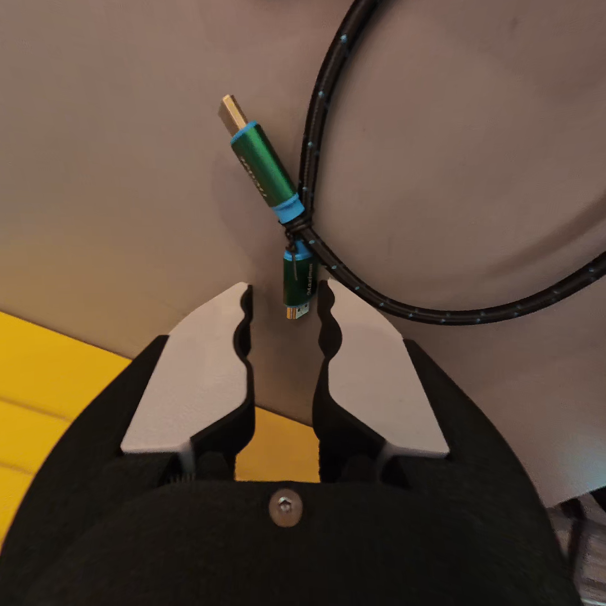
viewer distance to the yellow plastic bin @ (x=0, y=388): 13.7 cm
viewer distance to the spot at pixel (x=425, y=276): 14.0 cm
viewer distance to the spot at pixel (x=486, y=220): 12.4 cm
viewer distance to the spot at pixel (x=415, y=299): 14.8 cm
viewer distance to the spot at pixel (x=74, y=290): 15.9 cm
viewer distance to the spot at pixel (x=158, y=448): 6.0 cm
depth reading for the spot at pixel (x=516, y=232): 12.5 cm
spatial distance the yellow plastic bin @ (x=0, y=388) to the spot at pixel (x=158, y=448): 14.3 cm
